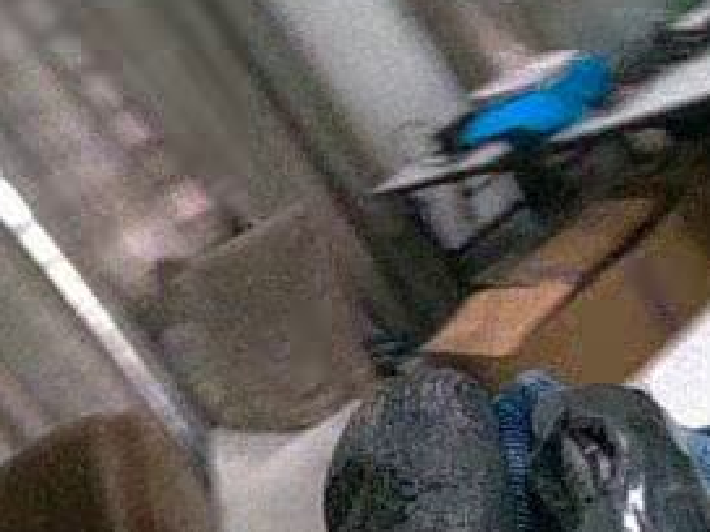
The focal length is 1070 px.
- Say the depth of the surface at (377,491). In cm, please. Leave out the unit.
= 7.2
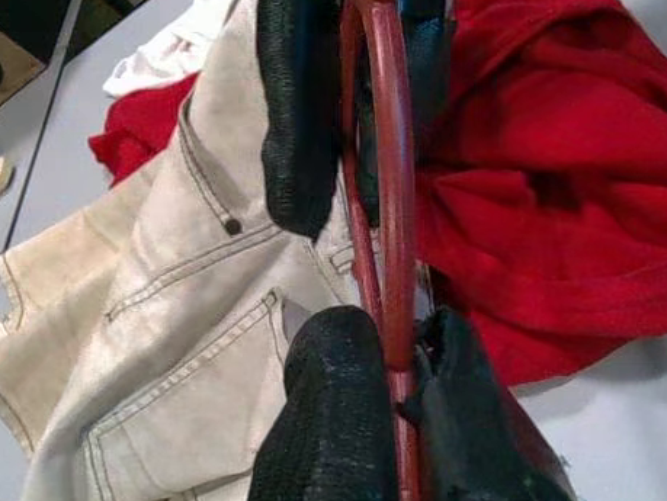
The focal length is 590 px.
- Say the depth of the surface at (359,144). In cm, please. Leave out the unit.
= 13.1
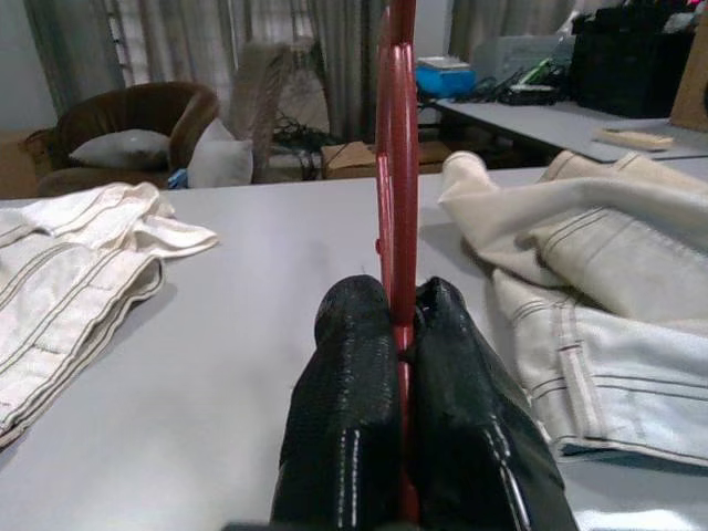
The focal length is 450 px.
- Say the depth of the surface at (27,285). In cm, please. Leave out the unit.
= 28.9
